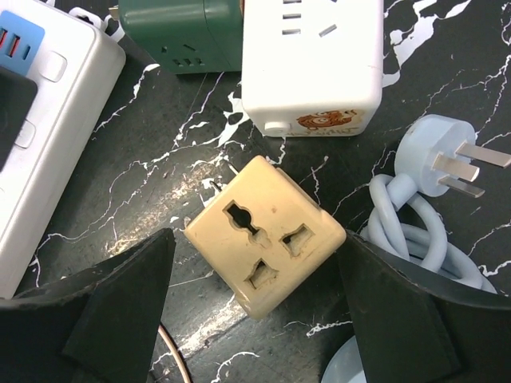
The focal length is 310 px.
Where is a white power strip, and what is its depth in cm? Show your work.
Pixel: (313, 71)
Edge pixels: (243, 68), (382, 68)
Size in the image = 382 - 243 = 139 px
True size ≈ 5.5 cm
Depth = focal length · true size / size in the image = 310 · 5.5 / 139 = 12.3 cm
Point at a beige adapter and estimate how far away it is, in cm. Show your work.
Pixel: (263, 233)
Edge pixels: (220, 193), (303, 279)
Size in the image = √((303 - 220)² + (279 - 193)²) = 120 px
True size ≈ 4.3 cm
Depth = focal length · true size / size in the image = 310 · 4.3 / 120 = 11.1 cm
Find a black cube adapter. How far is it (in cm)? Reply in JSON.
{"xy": [18, 89], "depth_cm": 16.5}
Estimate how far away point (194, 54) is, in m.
0.16
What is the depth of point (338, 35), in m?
0.12
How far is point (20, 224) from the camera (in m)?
0.18
